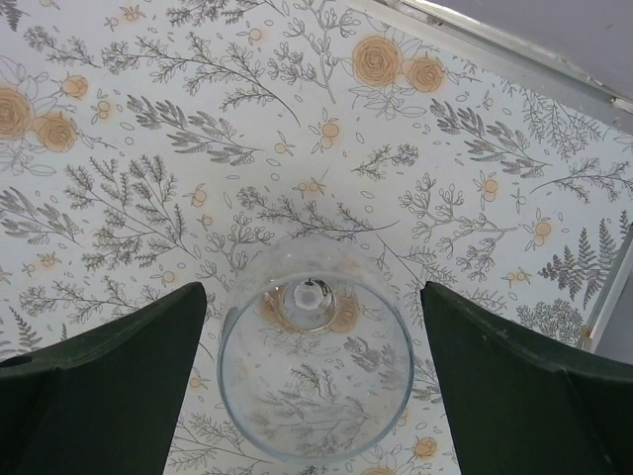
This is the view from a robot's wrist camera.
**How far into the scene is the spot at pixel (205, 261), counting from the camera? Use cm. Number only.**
31.1

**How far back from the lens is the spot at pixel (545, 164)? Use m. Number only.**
0.317

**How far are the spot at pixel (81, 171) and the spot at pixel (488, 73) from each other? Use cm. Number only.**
33.2

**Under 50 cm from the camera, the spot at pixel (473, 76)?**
Yes.

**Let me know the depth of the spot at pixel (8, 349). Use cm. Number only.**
30.8

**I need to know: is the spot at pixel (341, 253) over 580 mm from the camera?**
No.

